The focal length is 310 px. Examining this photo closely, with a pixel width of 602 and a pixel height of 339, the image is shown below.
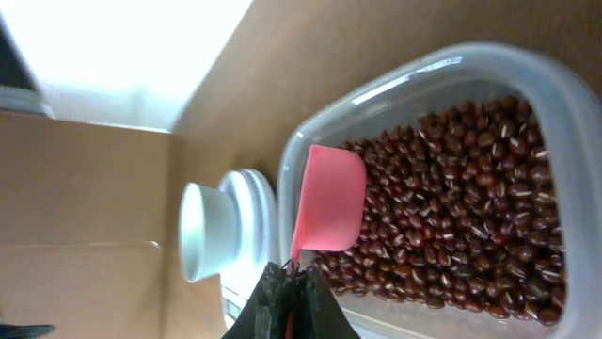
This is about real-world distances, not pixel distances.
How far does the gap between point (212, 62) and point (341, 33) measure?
0.48 meters

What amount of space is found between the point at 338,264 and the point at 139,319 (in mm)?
1087

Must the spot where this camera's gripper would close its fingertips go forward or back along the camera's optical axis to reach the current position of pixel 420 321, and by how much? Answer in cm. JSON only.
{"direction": "forward", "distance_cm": 4.9}

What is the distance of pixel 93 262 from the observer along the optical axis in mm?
969

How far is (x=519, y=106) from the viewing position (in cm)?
11.4

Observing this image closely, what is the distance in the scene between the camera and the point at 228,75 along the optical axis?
22.97 inches

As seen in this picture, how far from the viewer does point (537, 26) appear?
0.15 m

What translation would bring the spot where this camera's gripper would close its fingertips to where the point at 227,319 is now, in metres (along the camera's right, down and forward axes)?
(-0.103, 0.183, 0.345)

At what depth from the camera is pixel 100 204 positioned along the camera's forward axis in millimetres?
1007

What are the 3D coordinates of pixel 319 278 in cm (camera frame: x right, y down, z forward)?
(0.6, 2.9, 8.1)

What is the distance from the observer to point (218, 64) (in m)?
0.65

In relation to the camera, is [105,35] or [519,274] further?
[105,35]

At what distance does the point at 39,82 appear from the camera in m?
0.77

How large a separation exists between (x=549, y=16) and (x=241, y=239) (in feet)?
1.06

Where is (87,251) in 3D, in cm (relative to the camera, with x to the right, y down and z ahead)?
(-67.4, 26.4, 96.5)

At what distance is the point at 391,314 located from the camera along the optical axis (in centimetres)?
15.4

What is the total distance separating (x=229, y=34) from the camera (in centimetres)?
59.5

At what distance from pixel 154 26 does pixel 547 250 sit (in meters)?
0.65

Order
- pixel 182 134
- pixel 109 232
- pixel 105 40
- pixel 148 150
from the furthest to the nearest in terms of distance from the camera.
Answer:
1. pixel 148 150
2. pixel 109 232
3. pixel 182 134
4. pixel 105 40

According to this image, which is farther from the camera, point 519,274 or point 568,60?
point 568,60

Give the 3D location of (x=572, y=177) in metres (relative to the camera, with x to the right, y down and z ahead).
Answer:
(0.069, 0.002, 0.076)

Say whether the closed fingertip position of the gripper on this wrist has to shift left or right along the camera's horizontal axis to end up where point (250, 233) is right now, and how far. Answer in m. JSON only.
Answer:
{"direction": "left", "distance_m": 0.053}

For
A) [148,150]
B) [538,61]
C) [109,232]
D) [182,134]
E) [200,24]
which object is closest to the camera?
[538,61]

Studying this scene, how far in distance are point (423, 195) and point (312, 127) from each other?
0.07 meters

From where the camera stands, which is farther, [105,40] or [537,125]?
[105,40]

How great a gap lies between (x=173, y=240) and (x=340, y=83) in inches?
32.02

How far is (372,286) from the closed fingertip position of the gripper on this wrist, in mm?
87
